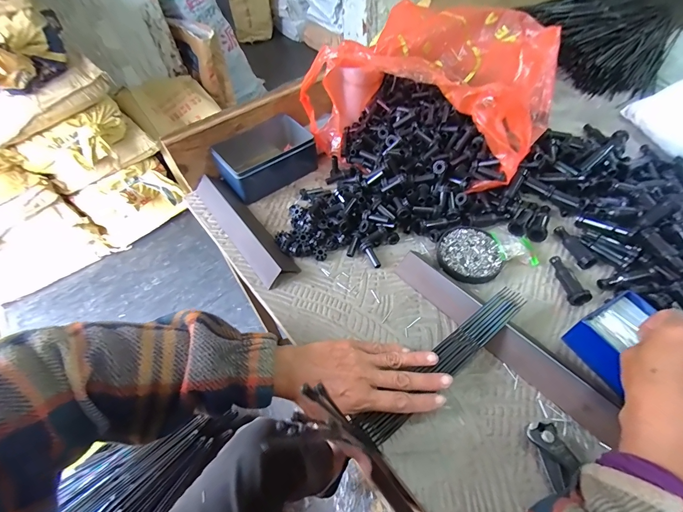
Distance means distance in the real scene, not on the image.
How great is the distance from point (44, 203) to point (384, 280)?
154.5 cm

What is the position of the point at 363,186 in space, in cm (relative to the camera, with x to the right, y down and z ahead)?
(3.4, -10.7, 50.8)

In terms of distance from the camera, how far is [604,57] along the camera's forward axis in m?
0.711

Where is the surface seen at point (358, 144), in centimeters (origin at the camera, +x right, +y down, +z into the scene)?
(2.8, -18.2, 53.9)

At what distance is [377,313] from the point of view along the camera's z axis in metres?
0.402

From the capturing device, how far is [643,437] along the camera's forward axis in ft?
0.757

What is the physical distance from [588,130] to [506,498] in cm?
62.7

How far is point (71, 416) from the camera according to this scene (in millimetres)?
263

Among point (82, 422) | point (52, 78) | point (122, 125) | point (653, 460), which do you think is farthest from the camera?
point (122, 125)

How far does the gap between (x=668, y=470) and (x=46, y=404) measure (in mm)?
430

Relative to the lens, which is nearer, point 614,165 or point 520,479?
point 520,479

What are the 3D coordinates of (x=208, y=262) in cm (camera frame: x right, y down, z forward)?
(-61.3, 3.2, 152.5)

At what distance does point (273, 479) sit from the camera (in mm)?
514

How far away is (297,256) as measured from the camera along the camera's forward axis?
457 mm

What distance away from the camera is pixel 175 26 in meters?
1.818

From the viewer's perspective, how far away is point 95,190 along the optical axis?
1.487 m

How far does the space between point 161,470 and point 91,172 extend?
4.040 ft

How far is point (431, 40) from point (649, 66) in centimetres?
60.3

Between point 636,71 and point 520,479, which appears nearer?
point 520,479

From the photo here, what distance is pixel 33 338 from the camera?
262mm

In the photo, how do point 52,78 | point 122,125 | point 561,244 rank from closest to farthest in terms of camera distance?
point 561,244 → point 52,78 → point 122,125

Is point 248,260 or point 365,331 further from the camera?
point 248,260

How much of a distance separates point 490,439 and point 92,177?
174.3 centimetres
